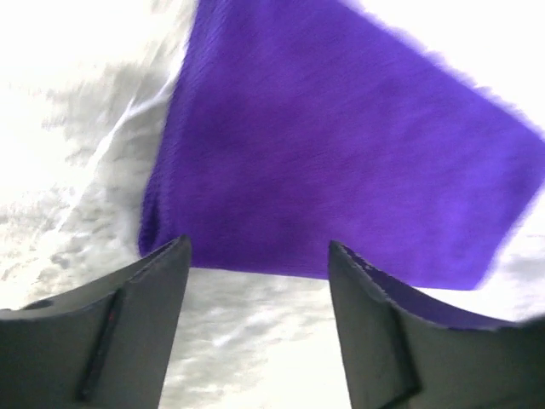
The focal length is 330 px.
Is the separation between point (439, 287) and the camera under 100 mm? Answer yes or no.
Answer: no
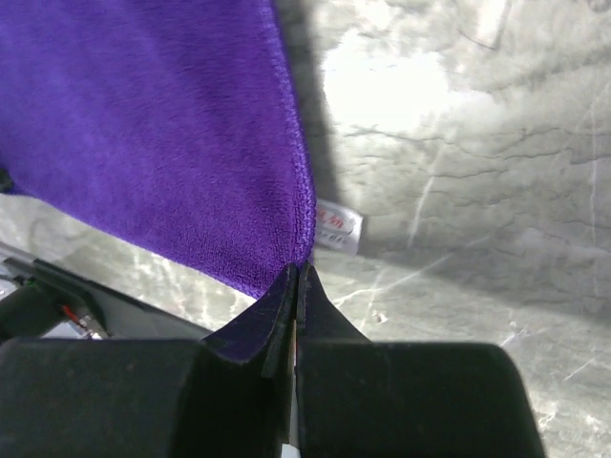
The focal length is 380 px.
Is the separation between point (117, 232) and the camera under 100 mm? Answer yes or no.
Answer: no
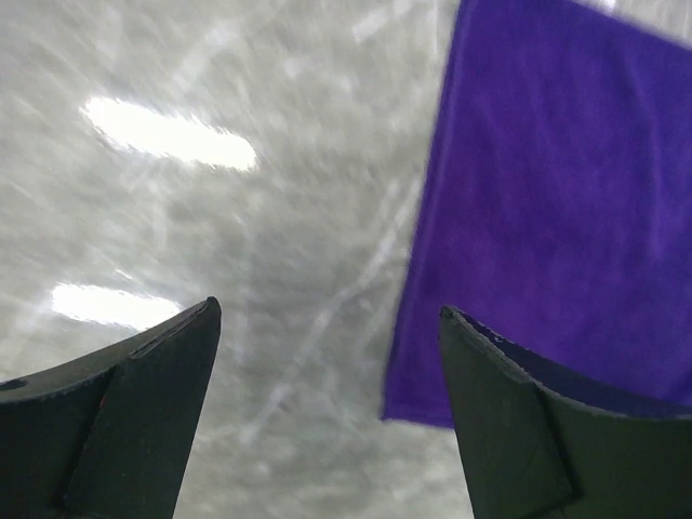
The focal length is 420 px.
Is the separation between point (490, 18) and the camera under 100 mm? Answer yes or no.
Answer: no
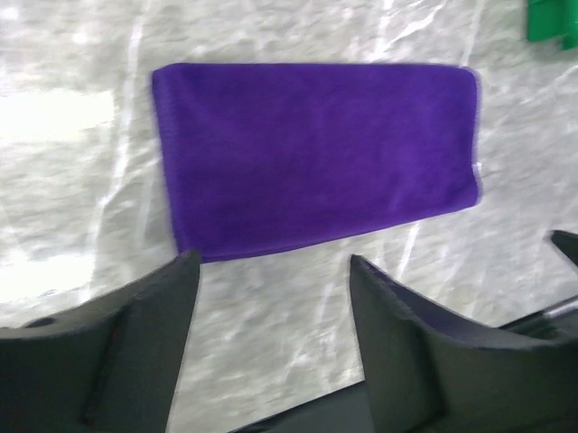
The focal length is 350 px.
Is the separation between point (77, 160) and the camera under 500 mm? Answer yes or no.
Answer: yes
